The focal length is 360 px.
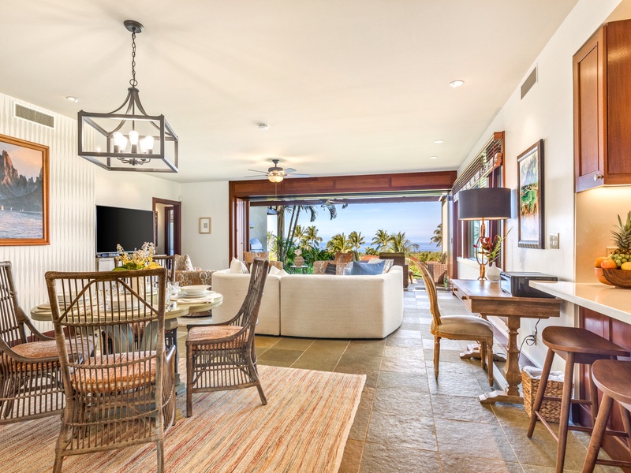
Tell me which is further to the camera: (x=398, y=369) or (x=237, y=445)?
(x=398, y=369)

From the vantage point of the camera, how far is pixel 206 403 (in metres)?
2.56

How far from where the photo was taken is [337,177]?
26.7 feet

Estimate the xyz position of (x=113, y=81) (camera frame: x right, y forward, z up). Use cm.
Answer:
(-186, 333, 143)

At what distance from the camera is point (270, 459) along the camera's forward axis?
1.89 metres

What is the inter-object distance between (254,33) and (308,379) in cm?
269

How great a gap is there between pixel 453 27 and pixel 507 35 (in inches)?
18.0

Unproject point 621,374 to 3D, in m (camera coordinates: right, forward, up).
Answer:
(1.15, 1.35, -0.52)

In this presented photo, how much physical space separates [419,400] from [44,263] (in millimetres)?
4204

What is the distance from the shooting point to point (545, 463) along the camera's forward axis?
6.10 feet

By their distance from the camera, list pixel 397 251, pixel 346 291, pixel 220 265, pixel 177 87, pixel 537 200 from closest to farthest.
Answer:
pixel 537 200 < pixel 177 87 < pixel 346 291 < pixel 220 265 < pixel 397 251

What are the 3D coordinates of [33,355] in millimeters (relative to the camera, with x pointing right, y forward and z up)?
(-1645, 2103, -697)

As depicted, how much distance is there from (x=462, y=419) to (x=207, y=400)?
1760 millimetres

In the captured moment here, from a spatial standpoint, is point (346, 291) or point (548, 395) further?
point (346, 291)

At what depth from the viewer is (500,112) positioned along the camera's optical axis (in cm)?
410

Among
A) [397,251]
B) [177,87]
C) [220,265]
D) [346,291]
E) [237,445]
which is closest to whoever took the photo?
[237,445]

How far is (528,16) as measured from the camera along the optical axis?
7.81 ft

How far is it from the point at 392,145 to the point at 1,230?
4.98 metres

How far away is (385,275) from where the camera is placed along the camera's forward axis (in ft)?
14.1

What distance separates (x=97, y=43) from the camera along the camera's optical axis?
269 centimetres

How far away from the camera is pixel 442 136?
5.16 m

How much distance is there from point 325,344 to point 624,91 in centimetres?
326
